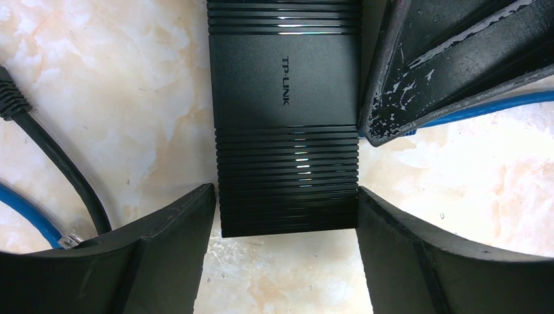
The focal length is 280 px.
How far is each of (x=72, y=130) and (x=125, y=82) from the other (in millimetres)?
36

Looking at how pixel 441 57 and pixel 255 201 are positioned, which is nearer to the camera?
pixel 441 57

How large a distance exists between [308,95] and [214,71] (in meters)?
0.04

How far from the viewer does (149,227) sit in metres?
0.09

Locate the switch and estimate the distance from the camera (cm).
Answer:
(284, 78), 12.0 cm

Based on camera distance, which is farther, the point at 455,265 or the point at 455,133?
the point at 455,133

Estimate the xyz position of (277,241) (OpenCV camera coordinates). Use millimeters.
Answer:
(-2, 49, 163)

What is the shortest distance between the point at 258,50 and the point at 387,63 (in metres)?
0.05

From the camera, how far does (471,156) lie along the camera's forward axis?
0.17 metres

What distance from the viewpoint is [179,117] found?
14.4cm

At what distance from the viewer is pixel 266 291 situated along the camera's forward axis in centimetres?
16.9

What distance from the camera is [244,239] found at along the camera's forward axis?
0.527ft

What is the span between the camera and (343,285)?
17.4 centimetres

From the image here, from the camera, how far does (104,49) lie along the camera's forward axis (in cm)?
13.4

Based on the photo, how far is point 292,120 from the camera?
0.407ft

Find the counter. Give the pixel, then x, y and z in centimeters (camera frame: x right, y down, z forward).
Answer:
[117,99], at (-8.2, -2.9, 13.9)

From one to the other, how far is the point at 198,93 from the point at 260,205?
65mm

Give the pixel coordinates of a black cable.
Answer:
[59, 163]

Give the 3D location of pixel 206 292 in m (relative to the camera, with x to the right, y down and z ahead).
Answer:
(-0.044, 0.080, 0.165)

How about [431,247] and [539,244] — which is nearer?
[431,247]

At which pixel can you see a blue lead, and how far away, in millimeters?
[29, 212], 140 millimeters
